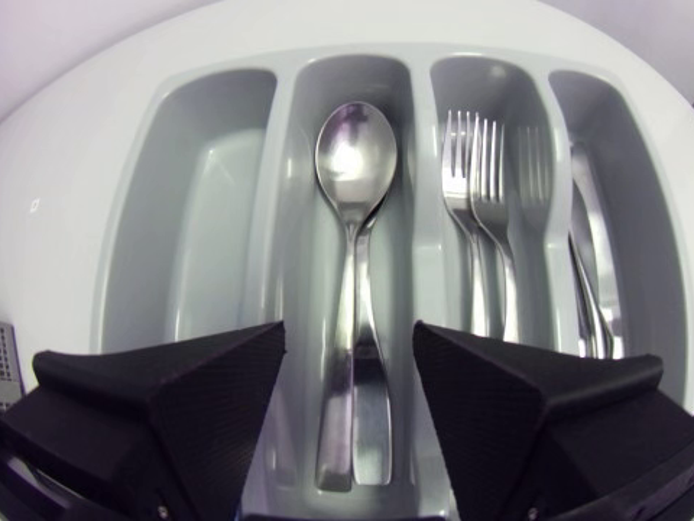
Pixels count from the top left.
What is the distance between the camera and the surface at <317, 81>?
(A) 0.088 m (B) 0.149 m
B
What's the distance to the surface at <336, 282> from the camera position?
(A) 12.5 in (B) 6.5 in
B
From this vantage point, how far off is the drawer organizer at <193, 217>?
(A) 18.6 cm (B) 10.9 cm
A
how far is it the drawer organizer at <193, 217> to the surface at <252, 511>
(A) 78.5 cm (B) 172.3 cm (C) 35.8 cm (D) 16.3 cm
D
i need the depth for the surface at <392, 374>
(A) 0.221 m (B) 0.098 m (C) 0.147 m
C
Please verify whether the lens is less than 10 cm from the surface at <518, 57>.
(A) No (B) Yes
A
